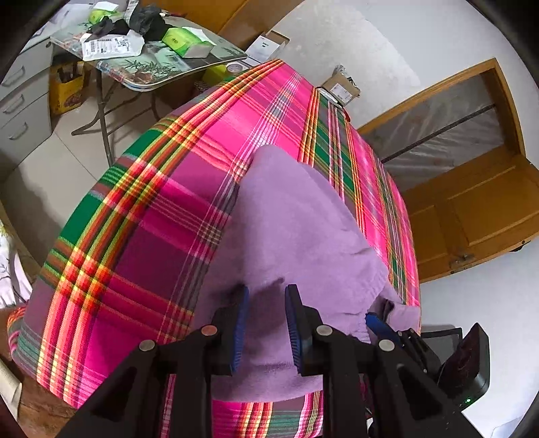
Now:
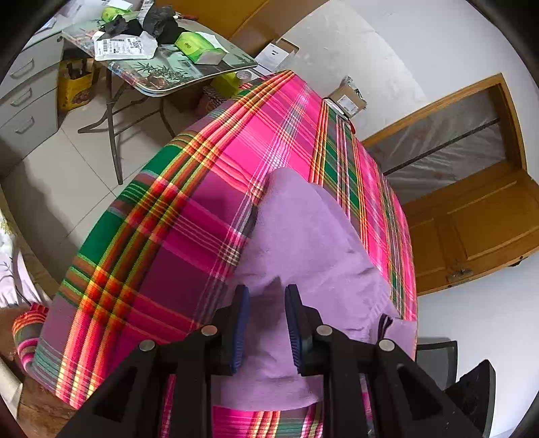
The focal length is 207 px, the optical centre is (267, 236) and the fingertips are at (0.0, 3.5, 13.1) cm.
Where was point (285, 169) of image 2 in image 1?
[270, 147]
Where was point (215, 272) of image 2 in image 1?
[194, 251]
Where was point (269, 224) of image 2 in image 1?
[253, 202]
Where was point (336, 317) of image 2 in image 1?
[330, 300]
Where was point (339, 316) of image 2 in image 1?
[334, 299]
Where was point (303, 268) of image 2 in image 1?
[291, 246]
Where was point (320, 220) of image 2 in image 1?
[310, 198]
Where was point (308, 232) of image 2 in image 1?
[296, 210]
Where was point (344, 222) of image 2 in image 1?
[337, 201]
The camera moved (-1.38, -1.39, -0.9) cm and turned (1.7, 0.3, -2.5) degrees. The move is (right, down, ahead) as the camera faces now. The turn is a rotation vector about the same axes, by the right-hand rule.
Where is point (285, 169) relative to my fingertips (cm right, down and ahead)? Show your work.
Same point in image 1: (270, 147)
Lens distortion: too large to triangulate
Depth ≈ 18.9 cm
Right of the camera ≈ 1.7 cm
Down from the camera ≈ -6.4 cm
From the fingertips = (right, down, depth) - fingertips = (1.7, -6.4, 18.9) - (0.0, 3.5, 13.1) = (1.7, -9.9, 5.8) cm
Would the fingertips close on that exact spot? no
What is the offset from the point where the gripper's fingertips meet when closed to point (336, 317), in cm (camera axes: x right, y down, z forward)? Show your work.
Same point in image 1: (330, 300)
Lens distortion: too large to triangulate
Depth ≈ 17.8 cm
Right of the camera ≈ 6.5 cm
Down from the camera ≈ 7.7 cm
From the fingertips = (right, down, depth) - fingertips = (6.5, 7.7, 17.8) - (0.0, 3.5, 13.1) = (6.5, 4.2, 4.7) cm
Would the fingertips close on that exact spot? no
